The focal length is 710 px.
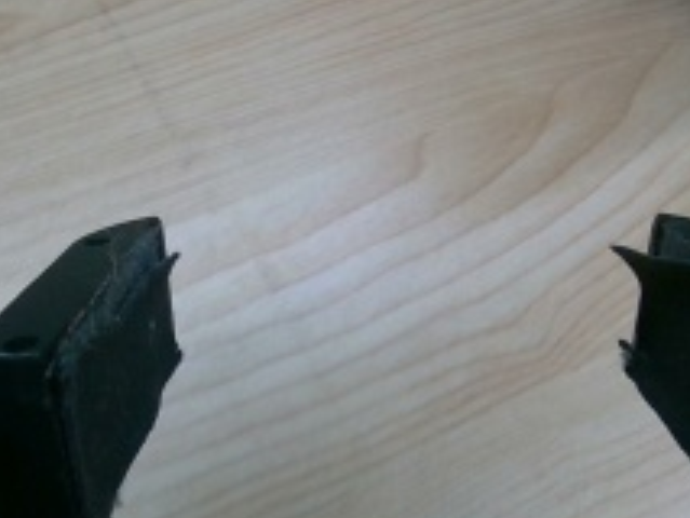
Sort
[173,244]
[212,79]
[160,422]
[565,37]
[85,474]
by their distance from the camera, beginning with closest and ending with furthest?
[85,474], [160,422], [173,244], [212,79], [565,37]

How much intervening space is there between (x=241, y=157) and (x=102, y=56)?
58mm

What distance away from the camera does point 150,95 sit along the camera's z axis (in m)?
0.219

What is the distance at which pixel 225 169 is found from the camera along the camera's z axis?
208 millimetres

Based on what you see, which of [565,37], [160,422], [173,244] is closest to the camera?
[160,422]

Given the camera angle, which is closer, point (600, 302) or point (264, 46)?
point (600, 302)

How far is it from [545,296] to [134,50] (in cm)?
14.9

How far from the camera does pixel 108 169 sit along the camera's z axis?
20.4 centimetres

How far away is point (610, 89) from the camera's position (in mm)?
243

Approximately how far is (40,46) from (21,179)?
51mm

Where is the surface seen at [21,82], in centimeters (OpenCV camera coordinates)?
(-9.8, -5.3, 21.6)

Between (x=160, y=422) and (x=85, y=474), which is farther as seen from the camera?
(x=160, y=422)

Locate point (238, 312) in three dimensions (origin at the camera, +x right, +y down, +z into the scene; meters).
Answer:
(-0.028, 0.014, 0.186)

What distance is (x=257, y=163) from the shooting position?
21.1 cm

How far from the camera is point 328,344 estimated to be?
18.4 centimetres

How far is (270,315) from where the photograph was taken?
186 millimetres

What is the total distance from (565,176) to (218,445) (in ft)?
0.438

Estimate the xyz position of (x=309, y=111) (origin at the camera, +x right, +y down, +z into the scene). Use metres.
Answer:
(-0.011, -0.046, 0.223)

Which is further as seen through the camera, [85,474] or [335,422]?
[335,422]

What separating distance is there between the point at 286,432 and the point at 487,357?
5.7 centimetres

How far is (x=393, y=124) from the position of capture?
0.224 m

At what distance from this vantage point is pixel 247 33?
0.776 ft

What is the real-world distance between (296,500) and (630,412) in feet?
0.298
